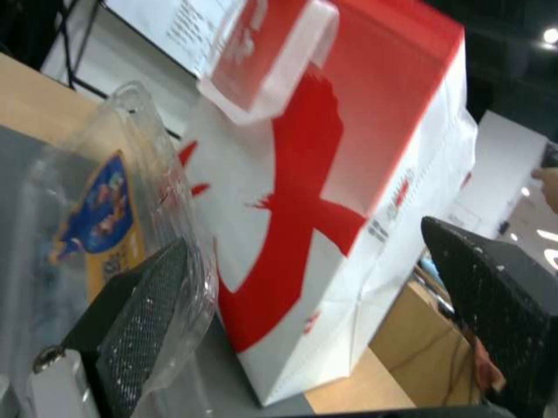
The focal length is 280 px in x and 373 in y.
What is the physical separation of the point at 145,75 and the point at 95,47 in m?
0.408

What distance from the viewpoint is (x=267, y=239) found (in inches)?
10.41

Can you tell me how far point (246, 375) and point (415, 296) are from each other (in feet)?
4.492

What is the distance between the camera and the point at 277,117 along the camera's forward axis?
0.263 m

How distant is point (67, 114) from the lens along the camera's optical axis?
453mm

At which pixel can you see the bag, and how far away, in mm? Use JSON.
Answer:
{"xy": [325, 191], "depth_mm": 236}

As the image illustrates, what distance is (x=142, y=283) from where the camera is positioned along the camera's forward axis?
83 mm

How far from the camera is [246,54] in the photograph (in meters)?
0.306

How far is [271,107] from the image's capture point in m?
0.220

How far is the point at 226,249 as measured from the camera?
0.294 meters

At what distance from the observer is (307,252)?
0.791 ft

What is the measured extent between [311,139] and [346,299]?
11.4 cm

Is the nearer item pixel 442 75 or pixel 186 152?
pixel 442 75

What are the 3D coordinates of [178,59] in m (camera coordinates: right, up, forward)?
(-0.843, 0.958, 2.367)

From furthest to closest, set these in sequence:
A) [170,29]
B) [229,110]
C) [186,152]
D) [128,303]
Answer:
[170,29] > [186,152] > [229,110] > [128,303]

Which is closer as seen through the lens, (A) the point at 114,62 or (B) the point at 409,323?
(B) the point at 409,323

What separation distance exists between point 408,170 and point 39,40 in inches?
90.16

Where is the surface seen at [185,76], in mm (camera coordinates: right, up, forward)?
(-928, 1004, 2804)

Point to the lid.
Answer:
(104,191)
